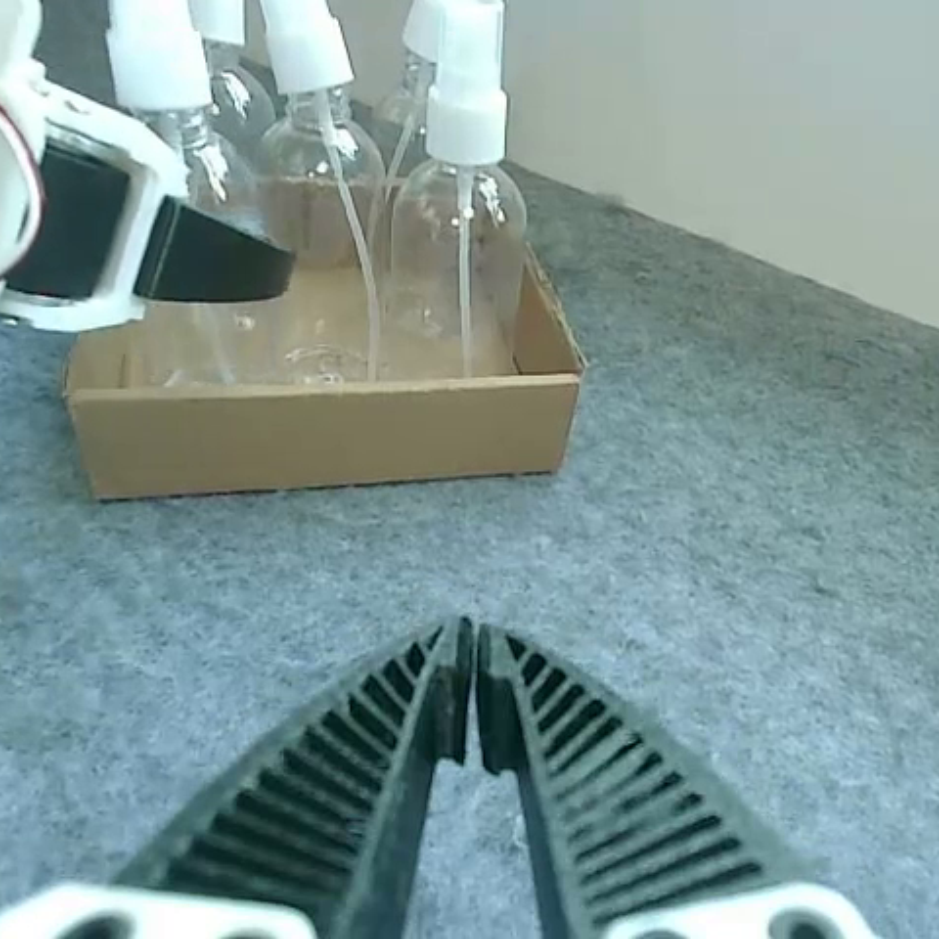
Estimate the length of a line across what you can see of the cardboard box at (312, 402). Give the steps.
True size ≈ 15.6 cm
Opposite edges: (81, 443), (582, 356)
Apparent size = √((582 − 81)² + (443 − 356)²) = 508 px
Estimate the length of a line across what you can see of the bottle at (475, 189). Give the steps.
True size ≈ 3.5 cm
Opposite edges: (401, 186), (519, 192)
Apparent size = √((519 − 401)² + (192 − 186)²) = 118 px
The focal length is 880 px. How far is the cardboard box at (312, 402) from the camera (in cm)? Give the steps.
Distance = focal length × true size / apparent size = 880 × 15.6 / 508 = 27.0 cm
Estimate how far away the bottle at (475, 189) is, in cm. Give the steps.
Distance = focal length × true size / apparent size = 880 × 3.5 / 118 = 26.1 cm
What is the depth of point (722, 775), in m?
0.232
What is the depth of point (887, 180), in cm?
41.6
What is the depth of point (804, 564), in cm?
29.6
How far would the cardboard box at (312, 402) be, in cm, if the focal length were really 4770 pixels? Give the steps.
Distance = focal length × true size / apparent size = 4770 × 15.6 / 508 = 146.5 cm
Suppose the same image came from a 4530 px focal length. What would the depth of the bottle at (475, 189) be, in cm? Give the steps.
Distance = focal length × true size / apparent size = 4530 × 3.5 / 118 = 134.4 cm
